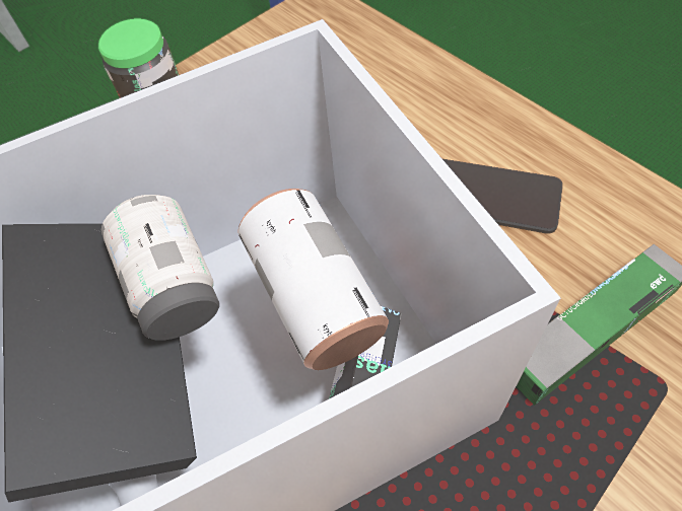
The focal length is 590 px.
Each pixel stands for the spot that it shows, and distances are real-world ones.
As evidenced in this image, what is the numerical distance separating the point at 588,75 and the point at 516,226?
1.483m

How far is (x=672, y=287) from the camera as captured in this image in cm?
53.5

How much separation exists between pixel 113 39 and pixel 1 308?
1.005 ft

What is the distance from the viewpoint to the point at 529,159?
67.6cm

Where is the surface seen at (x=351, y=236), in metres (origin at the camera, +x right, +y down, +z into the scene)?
(0.011, -0.020, 0.629)

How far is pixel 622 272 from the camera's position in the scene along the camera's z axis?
54.7 centimetres

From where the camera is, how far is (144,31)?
0.632 metres

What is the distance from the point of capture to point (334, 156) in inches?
23.53

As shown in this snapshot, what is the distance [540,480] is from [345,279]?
0.816 ft

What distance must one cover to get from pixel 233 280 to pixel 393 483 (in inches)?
9.98

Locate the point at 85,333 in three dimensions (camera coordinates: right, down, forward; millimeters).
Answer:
(-183, 56, 416)

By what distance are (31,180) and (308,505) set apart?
12.87 inches

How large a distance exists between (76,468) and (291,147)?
33.4 cm

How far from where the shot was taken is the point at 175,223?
0.420 metres

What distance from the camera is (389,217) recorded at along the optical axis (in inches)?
20.48

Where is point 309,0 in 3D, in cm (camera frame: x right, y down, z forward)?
(-4.7, -37.8, 87.1)

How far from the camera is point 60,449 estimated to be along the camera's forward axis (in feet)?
1.230

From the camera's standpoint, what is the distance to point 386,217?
528 millimetres
